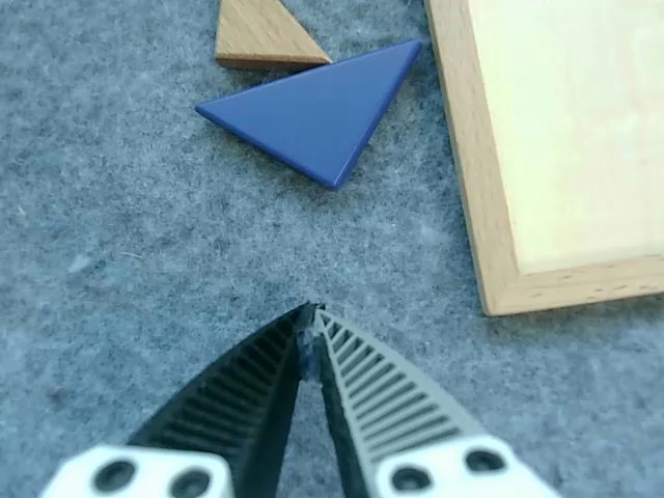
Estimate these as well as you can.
* **camera depth of pixel (474, 320):** 128mm
* **the wooden triangle seen at (260, 35) ↔ pixel (545, 265) distance:** 99mm
* **pixel (37, 243) or pixel (624, 466) farther away:** pixel (37, 243)
* **the dark blue triangle seen at (316, 113) to pixel (429, 350) dist:** 72mm
* **point-to-point distance pixel (66, 109)–pixel (474, 320):** 137mm
